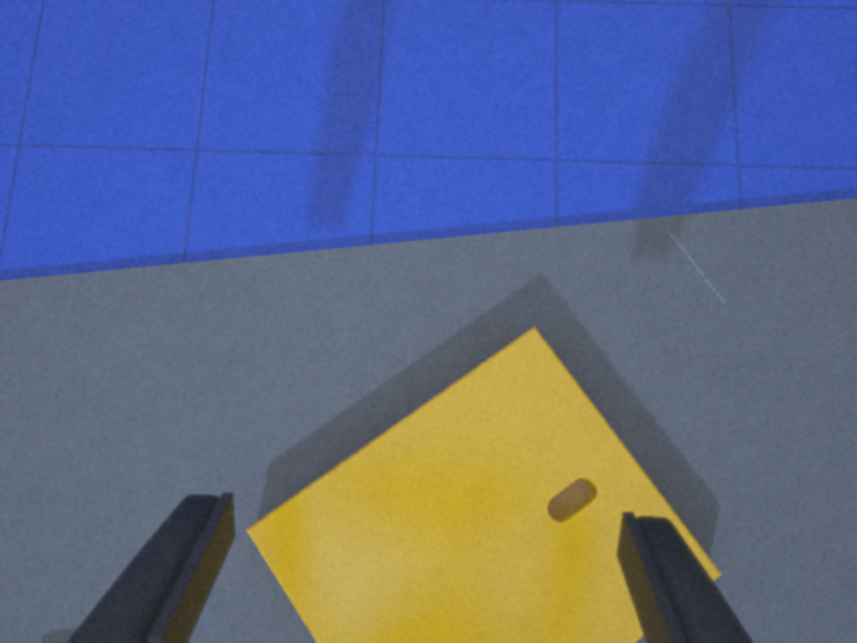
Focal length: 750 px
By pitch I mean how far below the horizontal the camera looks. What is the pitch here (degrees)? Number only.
77
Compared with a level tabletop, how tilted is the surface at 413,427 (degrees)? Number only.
0
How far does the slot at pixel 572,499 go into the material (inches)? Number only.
0.2
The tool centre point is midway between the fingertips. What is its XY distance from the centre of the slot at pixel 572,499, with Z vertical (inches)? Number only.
1.1
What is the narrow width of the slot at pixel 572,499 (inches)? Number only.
0.2
